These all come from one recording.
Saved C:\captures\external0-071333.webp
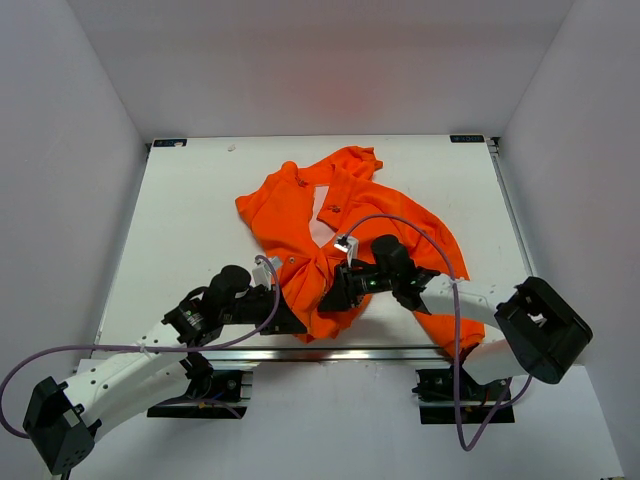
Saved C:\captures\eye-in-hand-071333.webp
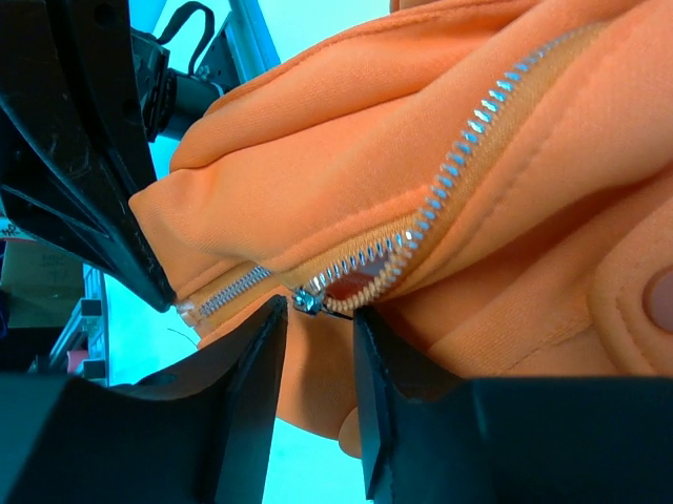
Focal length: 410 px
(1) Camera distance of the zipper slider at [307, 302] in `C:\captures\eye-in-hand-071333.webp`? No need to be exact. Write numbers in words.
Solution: thirteen centimetres
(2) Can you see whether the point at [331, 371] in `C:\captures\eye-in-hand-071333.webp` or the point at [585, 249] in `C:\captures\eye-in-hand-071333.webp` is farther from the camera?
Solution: the point at [331, 371] in `C:\captures\eye-in-hand-071333.webp`
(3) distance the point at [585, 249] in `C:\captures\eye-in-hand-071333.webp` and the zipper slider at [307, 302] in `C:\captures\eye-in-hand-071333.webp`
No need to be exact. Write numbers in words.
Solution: eight centimetres
